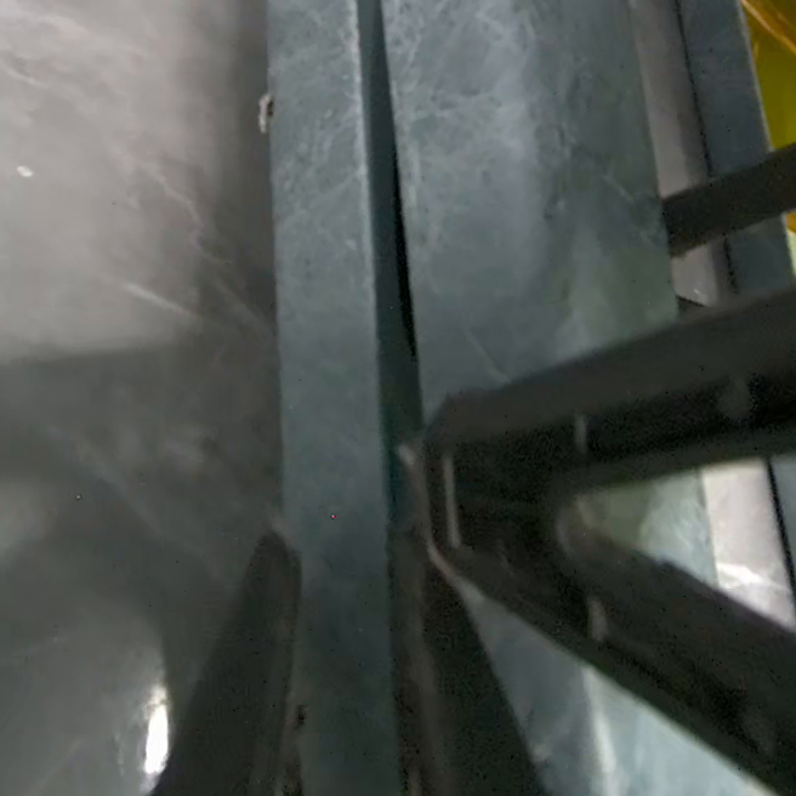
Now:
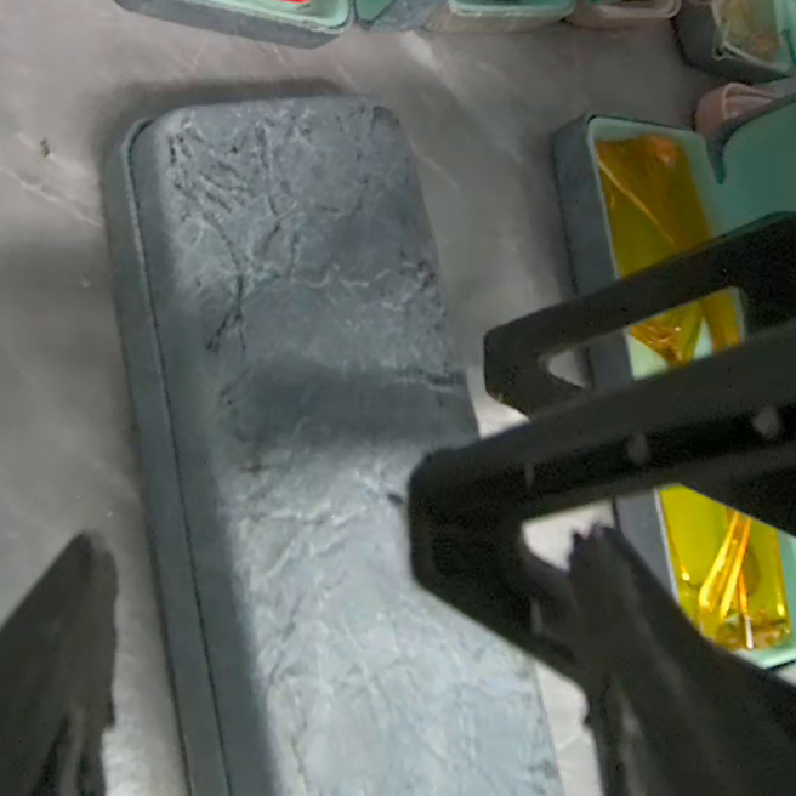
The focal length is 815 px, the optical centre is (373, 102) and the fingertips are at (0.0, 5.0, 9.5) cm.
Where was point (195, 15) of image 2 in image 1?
out of view
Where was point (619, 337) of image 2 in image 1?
[775, 226]
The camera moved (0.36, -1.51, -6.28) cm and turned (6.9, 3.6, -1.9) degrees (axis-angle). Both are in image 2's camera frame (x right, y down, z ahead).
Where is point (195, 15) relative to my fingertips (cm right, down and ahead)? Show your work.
Match in image 1: out of view, so can't triangulate
Depth by eye ~ 20.6 cm
Right of the camera = (x - centre x) * depth / focal length = (195 - 373) * 20.6 / 815 = -4.5 cm
Down from the camera = (y - centre y) * depth / focal length = (15 - 102) * 20.6 / 815 = -2.2 cm
From the fingertips = (right, down, depth) - fingertips = (-4.5, -2.2, 20.6) - (0.0, 5.0, 9.5) = (-4.5, -7.2, 11.1) cm
Is that point where the fingertips would close? no
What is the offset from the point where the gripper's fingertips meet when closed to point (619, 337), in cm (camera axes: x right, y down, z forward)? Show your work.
Match in image 1: (775, 226)
Lens distortion: small
Corrected for the turn = (775, 226) rotated by (-6.9, -3.6, 1.9) degrees = (717, 336)
Disparity in x = 717 - 619 = 98 px
Pixels from centre = 717 - 373 = 344 px
Depth = (focal length * move right - pixels from centre * move ahead) / disparity = (815 * 0.36 - 344 * (-6.28)) / 98 = (293.4 - (-2160.32)) / 98 = 2453.72 / 98 = 25.0 cm
Right of the camera ~ 7.6 cm
Down from the camera ~ 6.8 cm
From the fingertips = (right, down, depth) - fingertips = (7.6, 6.8, 25.0) - (0.0, 5.0, 9.5) = (7.6, 1.8, 15.5) cm
Is that point where the fingertips would close? no
